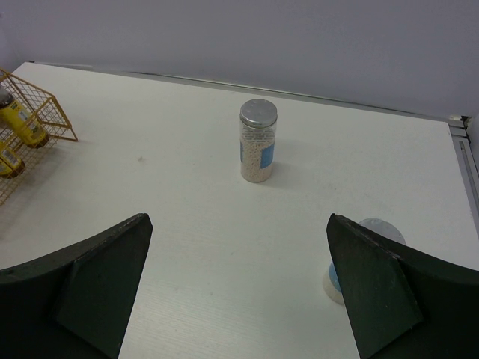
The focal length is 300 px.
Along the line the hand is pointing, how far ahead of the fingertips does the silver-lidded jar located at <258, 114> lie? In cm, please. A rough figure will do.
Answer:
About 28 cm, forward only.
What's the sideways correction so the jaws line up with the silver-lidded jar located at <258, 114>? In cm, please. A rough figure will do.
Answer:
Looks like 3 cm right.
